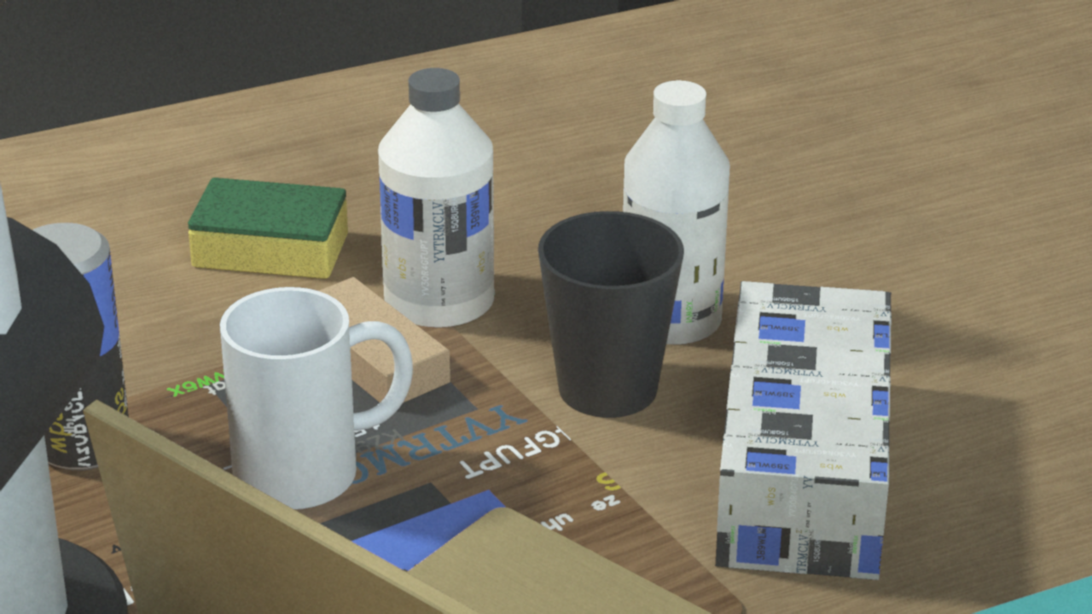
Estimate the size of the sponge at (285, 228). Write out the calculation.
True span ≈ 10.0 cm
Edges: (189, 221), (347, 234)
Apparent span = √((347 - 189)² + (234 - 221)²) = 159 px
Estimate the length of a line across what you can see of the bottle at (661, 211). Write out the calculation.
True span ≈ 6.0 cm
Edges: (624, 210), (727, 214)
Apparent span = √((727 - 624)² + (214 - 210)²) = 103 px
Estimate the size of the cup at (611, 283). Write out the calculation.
True span ≈ 11.9 cm
Edges: (611, 211), (611, 417)
Apparent span = 417 - 211 = 206 px
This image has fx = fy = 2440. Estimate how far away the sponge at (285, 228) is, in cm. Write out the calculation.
Distance from the camera = focal length · true span / apparent span = 2440 · 10.0 / 159 = 153.5 cm
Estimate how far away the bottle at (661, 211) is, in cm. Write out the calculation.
Distance from the camera = focal length · true span / apparent span = 2440 · 6.0 / 103 = 142.1 cm
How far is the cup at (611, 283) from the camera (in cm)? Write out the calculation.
Distance from the camera = focal length · true span / apparent span = 2440 · 11.9 / 206 = 141.0 cm
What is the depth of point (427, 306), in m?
1.469
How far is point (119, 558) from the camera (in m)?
1.294
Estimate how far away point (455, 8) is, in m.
3.722
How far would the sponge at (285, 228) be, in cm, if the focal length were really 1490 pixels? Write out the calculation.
Distance from the camera = focal length · true span / apparent span = 1490 · 10.0 / 159 = 93.7 cm
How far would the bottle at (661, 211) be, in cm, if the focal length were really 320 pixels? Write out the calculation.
Distance from the camera = focal length · true span / apparent span = 320 · 6.0 / 103 = 18.6 cm
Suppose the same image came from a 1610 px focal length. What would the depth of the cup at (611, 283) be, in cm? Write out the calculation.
Distance from the camera = focal length · true span / apparent span = 1610 · 11.9 / 206 = 93.0 cm
